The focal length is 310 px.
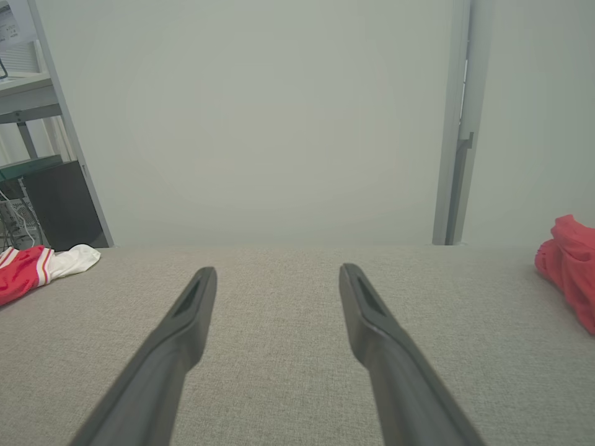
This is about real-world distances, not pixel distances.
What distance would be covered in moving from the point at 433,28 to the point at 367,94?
16.4 cm

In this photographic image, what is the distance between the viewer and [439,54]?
0.65 metres

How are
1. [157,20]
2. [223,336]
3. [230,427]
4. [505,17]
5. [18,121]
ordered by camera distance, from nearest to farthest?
[230,427] < [223,336] < [505,17] < [157,20] < [18,121]

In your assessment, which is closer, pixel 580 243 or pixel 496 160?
pixel 580 243

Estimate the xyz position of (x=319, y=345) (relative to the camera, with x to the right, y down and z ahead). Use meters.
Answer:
(0.020, 0.115, 0.280)

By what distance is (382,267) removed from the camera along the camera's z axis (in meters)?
0.42

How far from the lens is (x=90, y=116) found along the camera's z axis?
2.658 ft

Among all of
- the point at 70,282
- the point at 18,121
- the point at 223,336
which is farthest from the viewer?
the point at 18,121

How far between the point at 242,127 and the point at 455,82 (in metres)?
0.47

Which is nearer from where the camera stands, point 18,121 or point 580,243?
point 580,243

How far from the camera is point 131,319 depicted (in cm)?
33.4

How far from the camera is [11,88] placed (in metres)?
0.84

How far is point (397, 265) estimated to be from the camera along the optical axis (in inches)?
16.96

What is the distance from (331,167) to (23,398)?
68.3 cm

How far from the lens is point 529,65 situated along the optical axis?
0.64 metres

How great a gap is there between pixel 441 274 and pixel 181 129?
68.9 cm

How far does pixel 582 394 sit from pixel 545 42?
0.66 meters

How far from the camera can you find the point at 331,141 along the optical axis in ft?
2.43

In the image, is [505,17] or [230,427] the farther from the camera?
[505,17]

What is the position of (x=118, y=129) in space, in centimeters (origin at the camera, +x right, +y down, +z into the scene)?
(-48.8, -25.4, 81.1)

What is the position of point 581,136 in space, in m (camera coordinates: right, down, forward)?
(0.579, -0.176, 0.662)

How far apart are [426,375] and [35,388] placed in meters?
0.35

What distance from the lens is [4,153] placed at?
72.86 inches
